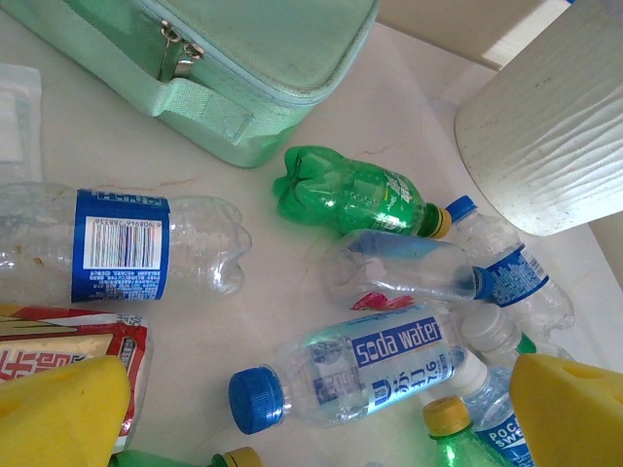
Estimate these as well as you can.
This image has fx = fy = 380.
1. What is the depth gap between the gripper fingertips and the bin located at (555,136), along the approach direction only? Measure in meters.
About 0.336 m.
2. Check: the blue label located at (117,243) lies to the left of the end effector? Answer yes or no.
Yes.
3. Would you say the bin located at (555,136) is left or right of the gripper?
Right.
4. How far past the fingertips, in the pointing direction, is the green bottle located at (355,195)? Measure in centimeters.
About 19.6 cm.
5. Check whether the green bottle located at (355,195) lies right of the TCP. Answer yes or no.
Yes.
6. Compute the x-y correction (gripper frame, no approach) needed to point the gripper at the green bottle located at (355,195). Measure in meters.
Right by 0.029 m and down by 0.025 m.
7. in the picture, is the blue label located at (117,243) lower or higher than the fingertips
Higher.
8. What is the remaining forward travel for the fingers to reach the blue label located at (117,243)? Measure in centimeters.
About 8.7 cm.
